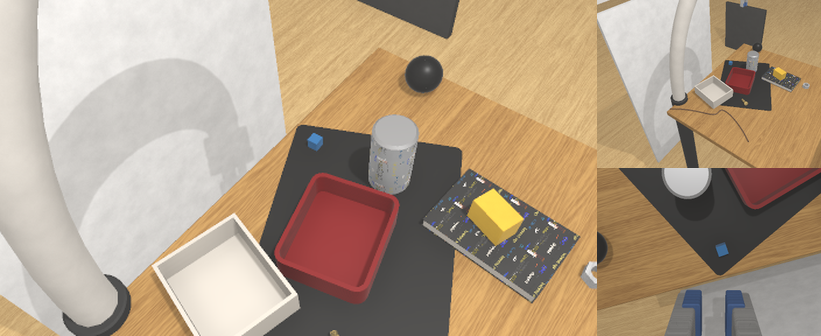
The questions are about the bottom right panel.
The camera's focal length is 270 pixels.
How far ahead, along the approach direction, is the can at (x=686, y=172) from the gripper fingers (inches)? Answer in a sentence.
The fingertips would draw even with the can at (x=686, y=172) after a forward move of 10.3 inches.

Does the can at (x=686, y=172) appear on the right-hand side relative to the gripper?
no

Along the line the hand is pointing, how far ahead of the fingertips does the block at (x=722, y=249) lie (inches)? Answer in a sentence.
Only counting the approach direction, the block at (x=722, y=249) is forward of the fingertip plane by 14.4 inches.

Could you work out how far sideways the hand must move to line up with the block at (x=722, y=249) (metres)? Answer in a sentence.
Measured left/right from the fingertips, the block at (x=722, y=249) sits 0.014 metres to the right.

